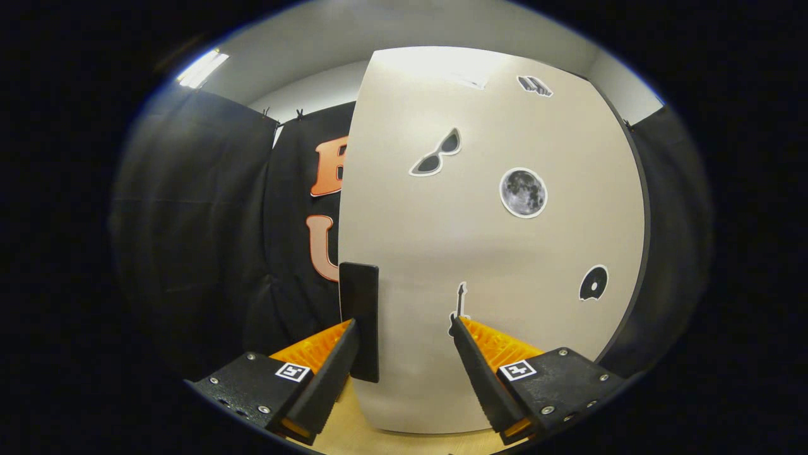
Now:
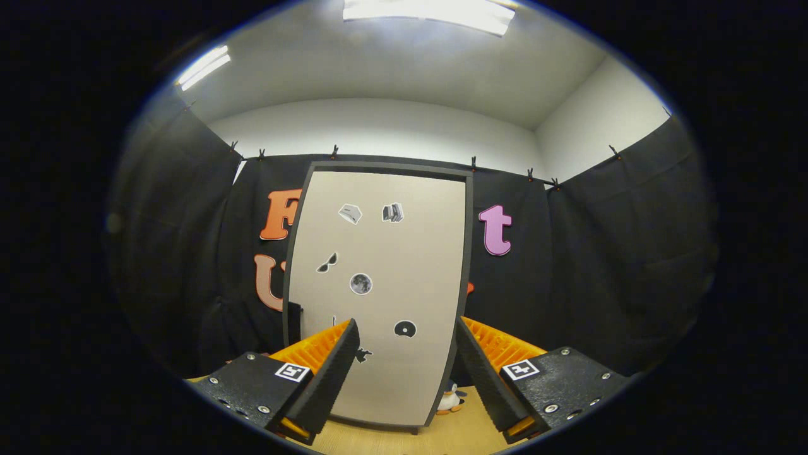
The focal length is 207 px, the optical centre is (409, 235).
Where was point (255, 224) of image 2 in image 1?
[304, 181]
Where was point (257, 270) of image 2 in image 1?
[311, 235]
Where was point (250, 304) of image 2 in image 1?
[304, 278]
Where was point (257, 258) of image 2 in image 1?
[310, 220]
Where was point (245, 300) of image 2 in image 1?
[298, 274]
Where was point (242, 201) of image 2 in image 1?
[286, 162]
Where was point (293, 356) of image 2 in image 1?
on the gripper
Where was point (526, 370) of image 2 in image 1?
on the gripper
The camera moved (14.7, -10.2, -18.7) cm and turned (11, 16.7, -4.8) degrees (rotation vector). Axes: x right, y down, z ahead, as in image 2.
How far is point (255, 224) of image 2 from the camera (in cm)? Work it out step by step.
Match in image 1: (304, 181)
Lens distortion: too large to triangulate
Estimated depth ≈ 84.5 cm
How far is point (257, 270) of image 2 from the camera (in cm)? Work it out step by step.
Match in image 1: (311, 235)
Lens distortion: too large to triangulate
Estimated depth ≈ 78.1 cm
